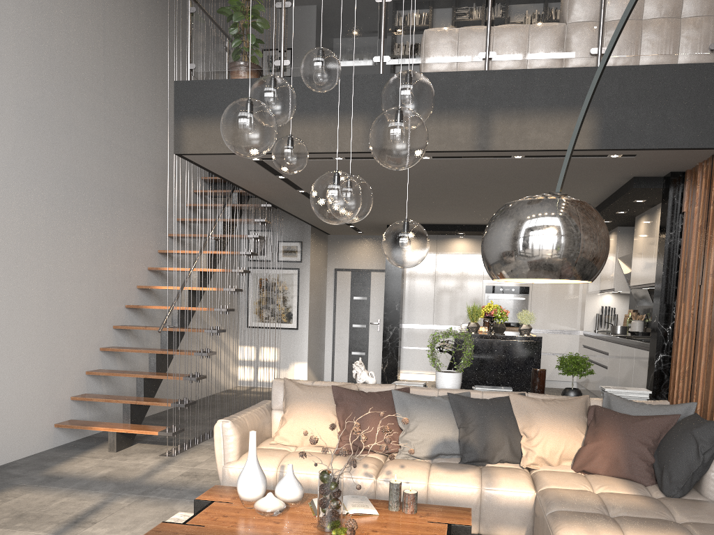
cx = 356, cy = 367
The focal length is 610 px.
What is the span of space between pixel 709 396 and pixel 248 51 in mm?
4539

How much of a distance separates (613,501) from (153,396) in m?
4.51

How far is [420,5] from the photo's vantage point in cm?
481

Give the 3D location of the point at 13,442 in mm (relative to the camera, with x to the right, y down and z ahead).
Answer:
(-2902, 636, 5158)

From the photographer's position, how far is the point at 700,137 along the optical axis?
4.47 meters

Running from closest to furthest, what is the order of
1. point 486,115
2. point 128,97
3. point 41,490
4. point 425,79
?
point 425,79
point 41,490
point 486,115
point 128,97

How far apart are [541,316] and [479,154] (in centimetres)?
492

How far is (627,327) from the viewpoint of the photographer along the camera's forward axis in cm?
828

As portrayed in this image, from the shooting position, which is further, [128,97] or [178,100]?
[128,97]

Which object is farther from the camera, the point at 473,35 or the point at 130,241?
the point at 130,241

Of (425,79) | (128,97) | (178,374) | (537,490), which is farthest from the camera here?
(128,97)

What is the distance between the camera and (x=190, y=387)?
8405 millimetres

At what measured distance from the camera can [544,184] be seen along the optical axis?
5.97 meters

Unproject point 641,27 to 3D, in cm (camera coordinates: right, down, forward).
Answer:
(212, -253, 454)

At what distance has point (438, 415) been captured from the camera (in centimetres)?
424

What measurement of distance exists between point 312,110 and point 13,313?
2.99 meters

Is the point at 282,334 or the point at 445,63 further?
the point at 282,334

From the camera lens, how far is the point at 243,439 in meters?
4.16

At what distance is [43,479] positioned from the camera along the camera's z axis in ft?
15.4

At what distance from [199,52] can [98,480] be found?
3631 mm

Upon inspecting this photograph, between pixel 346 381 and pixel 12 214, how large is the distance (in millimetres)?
6780

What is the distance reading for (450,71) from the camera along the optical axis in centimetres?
486

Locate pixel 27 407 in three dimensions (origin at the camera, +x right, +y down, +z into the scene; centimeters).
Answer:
(-286, 36, 530)
